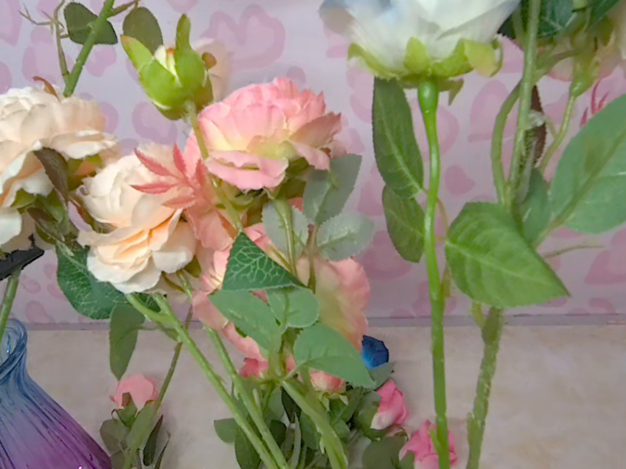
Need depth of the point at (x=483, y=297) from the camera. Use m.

0.20

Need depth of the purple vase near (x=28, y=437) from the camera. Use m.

0.48

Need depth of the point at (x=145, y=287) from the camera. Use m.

0.22

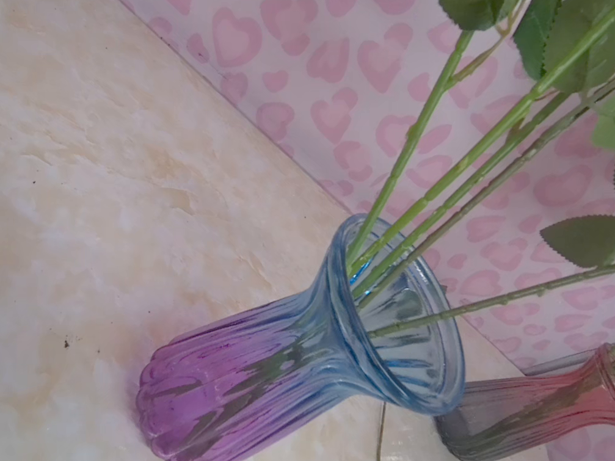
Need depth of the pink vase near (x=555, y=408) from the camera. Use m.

0.54

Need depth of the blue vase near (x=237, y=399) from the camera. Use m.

0.24

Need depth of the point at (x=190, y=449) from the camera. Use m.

0.27

